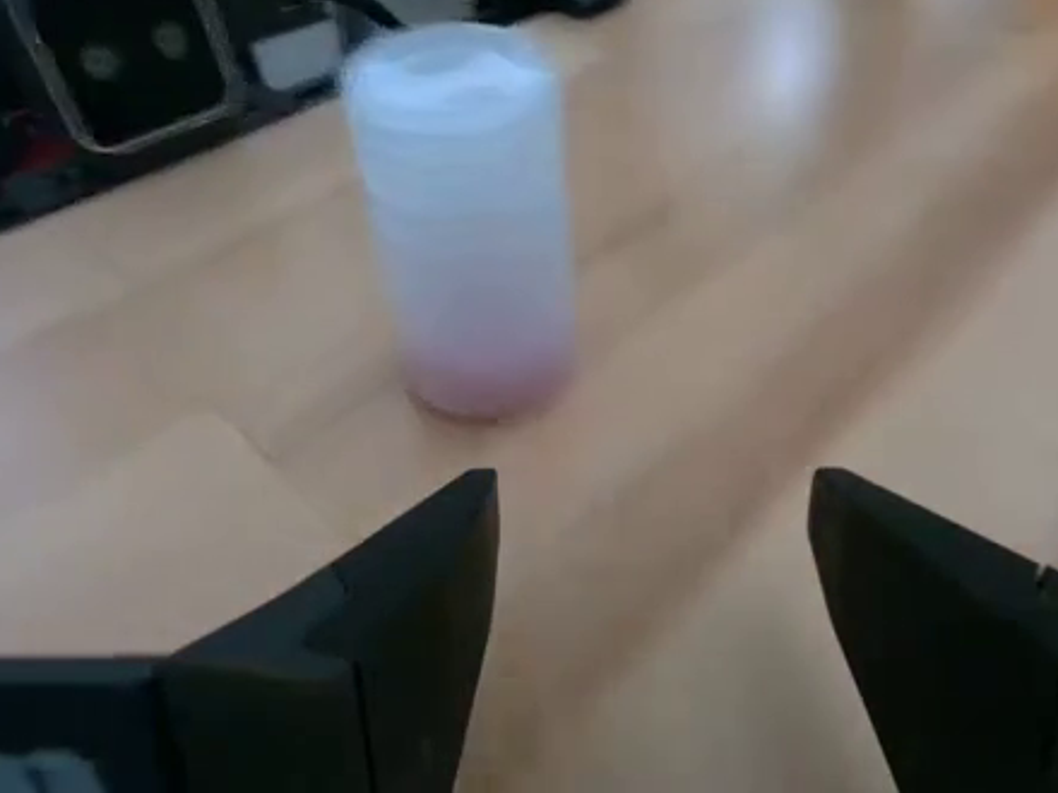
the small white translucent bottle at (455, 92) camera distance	11.0 centimeters
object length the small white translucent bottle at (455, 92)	6.7 centimeters
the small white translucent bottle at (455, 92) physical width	3.2 centimeters
